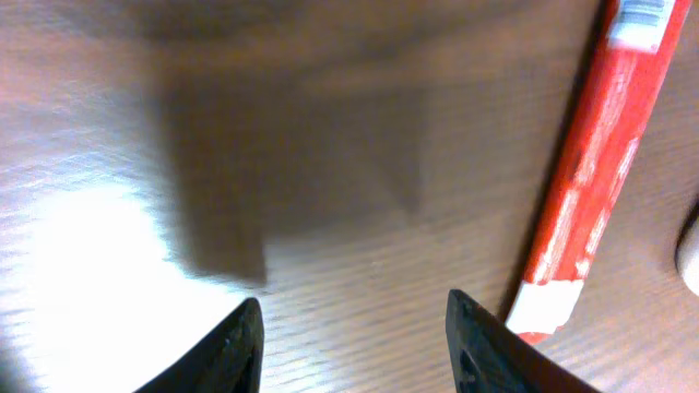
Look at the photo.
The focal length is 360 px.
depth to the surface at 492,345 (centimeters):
6.6
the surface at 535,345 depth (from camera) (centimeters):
15.4
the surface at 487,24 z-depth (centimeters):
9.6
